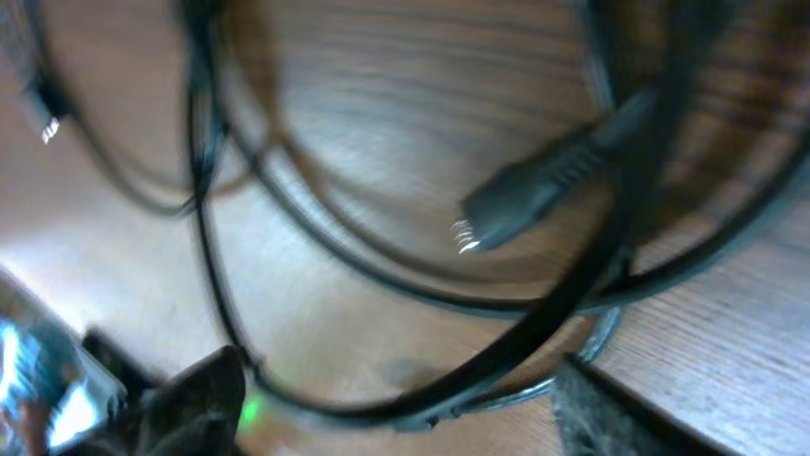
Where does the plug located at (x=519, y=196) sit, left or right, with respect to the gripper?
Answer: To grasp the plug located at (x=519, y=196), the jaws have to slide right.
